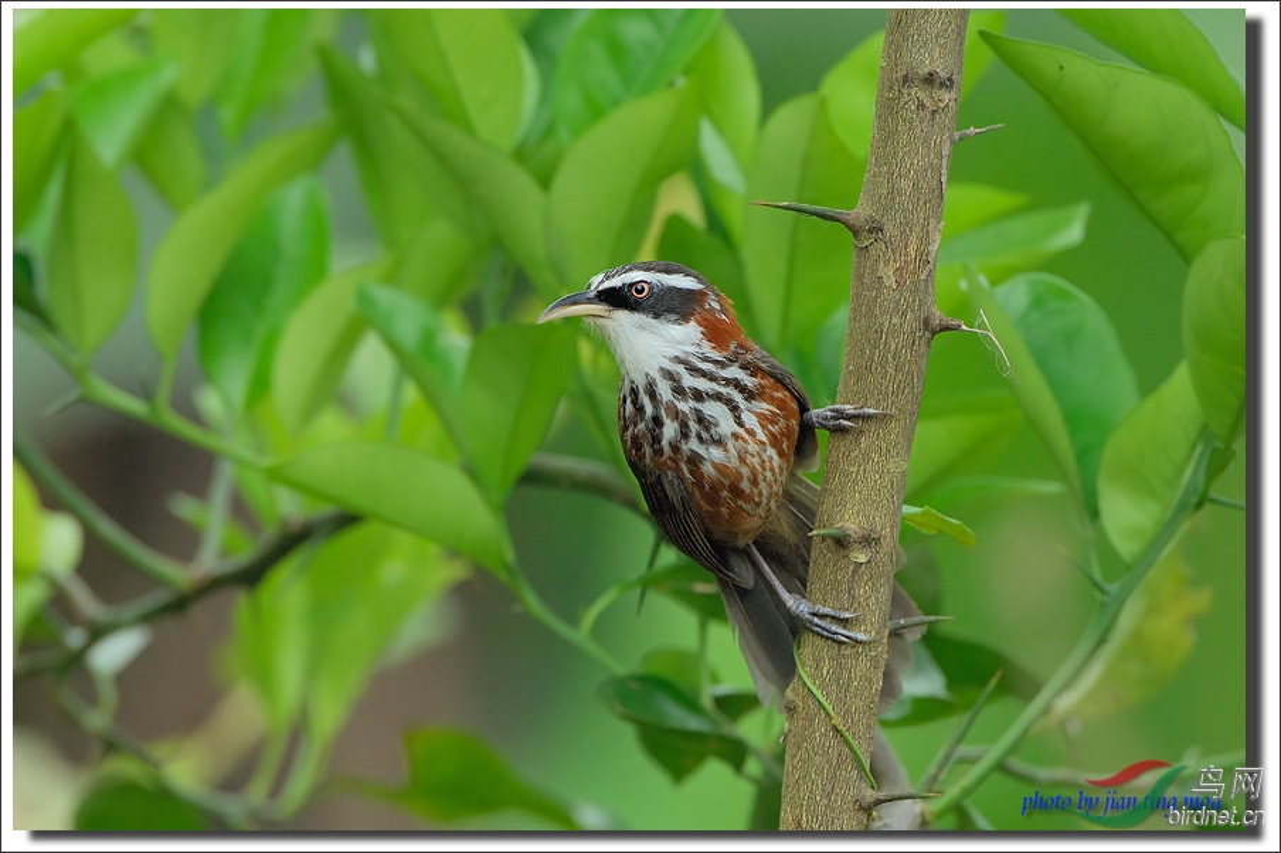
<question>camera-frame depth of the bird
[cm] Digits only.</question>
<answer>58.0</answer>
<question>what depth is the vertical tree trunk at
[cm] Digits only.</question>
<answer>50.2</answer>
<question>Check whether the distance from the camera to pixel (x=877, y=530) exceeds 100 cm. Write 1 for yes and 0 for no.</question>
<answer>0</answer>
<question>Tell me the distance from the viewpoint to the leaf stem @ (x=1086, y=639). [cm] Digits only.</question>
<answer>59.9</answer>
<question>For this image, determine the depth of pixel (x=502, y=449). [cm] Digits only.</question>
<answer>63.7</answer>
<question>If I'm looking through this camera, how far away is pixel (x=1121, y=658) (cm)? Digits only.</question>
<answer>65.8</answer>
